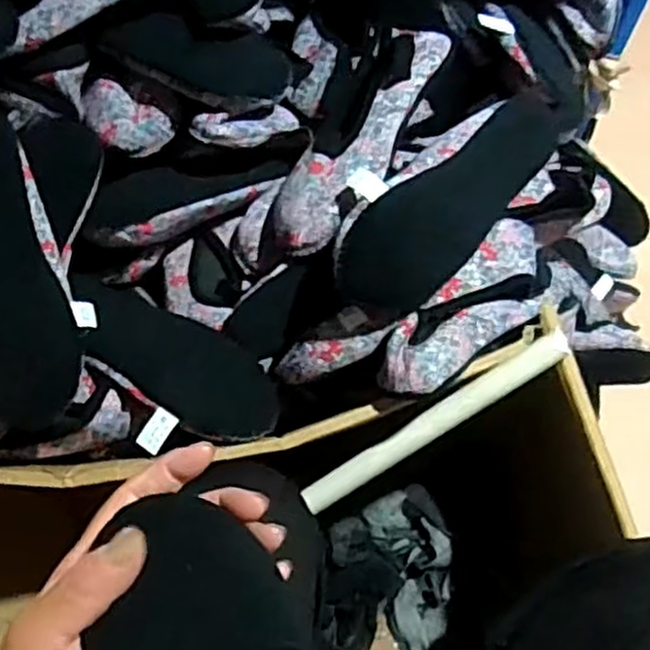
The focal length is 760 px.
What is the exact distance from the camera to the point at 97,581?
29.9 cm

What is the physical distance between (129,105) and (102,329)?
0.738 ft

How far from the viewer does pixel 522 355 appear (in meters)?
0.655

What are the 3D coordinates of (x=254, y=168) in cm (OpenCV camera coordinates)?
(-7.2, -15.8, 76.9)

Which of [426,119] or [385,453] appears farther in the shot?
[426,119]

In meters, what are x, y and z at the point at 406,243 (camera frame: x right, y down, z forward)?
(0.070, -0.070, 0.654)

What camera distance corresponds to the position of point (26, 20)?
70.2 cm

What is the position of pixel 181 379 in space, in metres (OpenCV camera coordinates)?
(-0.152, 0.057, 0.803)

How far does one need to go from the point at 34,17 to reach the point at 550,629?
670 mm

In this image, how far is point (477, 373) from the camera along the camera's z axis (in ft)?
2.177

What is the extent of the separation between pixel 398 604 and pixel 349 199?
42.3 cm

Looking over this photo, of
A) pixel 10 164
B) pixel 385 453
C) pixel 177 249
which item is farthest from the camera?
pixel 177 249

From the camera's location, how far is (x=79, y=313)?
0.616 meters

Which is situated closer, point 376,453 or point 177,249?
point 376,453

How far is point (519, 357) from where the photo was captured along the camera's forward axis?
2.152ft

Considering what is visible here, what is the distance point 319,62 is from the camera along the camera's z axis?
28.94 inches

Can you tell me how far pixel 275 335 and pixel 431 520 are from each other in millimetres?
280

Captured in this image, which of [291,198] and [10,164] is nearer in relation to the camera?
[10,164]

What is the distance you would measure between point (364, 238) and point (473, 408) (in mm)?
173

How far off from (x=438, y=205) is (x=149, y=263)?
0.916 ft

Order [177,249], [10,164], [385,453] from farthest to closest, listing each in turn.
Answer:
[177,249], [385,453], [10,164]

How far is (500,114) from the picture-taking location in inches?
26.92

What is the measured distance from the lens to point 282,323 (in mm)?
687
